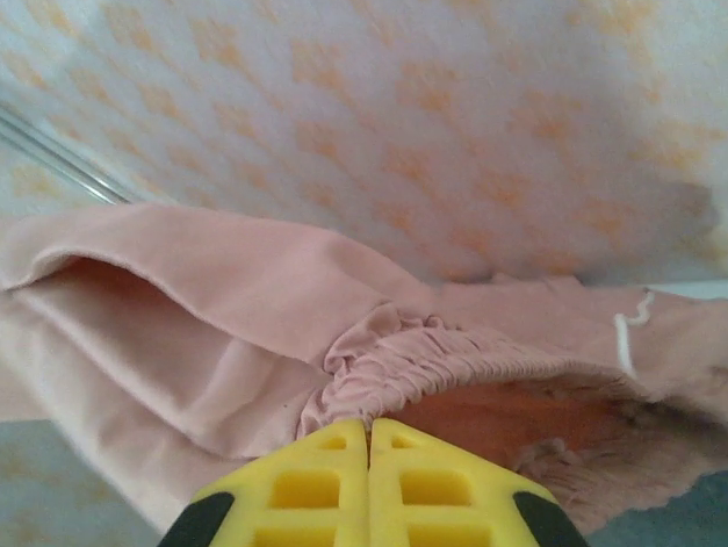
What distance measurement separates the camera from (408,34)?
32.2 centimetres

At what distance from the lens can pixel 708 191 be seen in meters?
0.34

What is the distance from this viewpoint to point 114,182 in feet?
2.35

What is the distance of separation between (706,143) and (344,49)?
0.894 feet

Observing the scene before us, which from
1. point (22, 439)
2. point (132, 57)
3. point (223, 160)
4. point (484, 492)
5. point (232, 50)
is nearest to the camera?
point (484, 492)

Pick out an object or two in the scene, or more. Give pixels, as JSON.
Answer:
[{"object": "pale drawstring", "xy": [624, 345]}]

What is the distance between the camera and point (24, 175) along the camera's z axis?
2.166 feet

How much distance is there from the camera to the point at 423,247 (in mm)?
566

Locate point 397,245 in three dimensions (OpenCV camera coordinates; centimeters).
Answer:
(4.3, -3.6, 58.5)

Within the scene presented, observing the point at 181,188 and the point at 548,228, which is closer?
the point at 548,228

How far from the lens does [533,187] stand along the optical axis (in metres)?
0.41

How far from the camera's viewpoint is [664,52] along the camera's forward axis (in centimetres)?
27.1

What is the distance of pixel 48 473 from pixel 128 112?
1.705ft

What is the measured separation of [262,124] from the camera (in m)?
0.47

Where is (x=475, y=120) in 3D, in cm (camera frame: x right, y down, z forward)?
(9.1, -12.5, 36.7)

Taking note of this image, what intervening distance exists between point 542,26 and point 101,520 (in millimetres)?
845

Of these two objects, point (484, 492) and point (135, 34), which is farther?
point (135, 34)

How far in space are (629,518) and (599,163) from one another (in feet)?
0.93
